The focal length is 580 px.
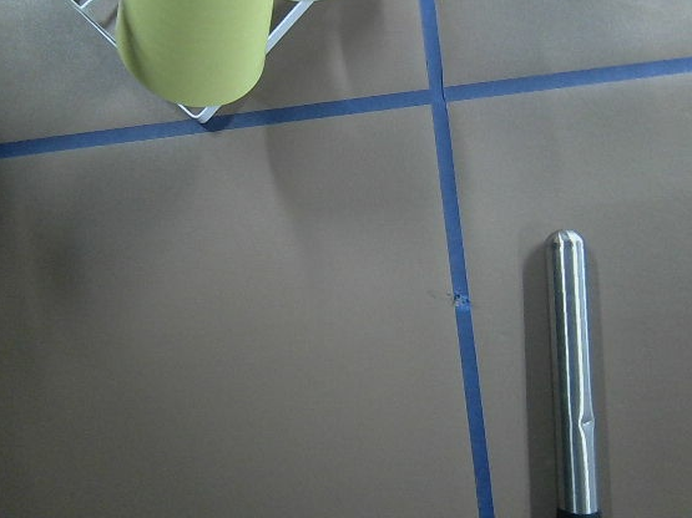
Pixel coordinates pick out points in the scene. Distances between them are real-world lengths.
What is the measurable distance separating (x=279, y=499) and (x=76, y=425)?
143 mm

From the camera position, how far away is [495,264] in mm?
376

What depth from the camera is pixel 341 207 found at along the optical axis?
0.378m

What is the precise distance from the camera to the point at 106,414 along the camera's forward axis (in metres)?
0.377

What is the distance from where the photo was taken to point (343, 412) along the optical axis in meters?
0.375

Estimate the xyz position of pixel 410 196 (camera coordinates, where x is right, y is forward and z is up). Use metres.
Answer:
(0.042, 0.378, 0.041)

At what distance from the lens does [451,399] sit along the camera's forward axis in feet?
1.228

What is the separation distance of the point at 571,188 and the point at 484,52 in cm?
10.4

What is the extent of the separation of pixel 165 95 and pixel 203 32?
46 mm

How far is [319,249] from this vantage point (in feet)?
1.239

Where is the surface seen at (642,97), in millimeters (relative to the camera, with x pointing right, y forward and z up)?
(190, 377, 104)

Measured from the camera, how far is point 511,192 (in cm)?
37.7

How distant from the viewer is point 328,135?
14.93 inches

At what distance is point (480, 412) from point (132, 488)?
233 mm

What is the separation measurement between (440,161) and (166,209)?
7.15 inches

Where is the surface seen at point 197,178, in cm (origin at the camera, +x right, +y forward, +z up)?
(-9.7, 37.9, 5.3)

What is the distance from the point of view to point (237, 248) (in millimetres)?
378

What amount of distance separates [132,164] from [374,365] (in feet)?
0.676
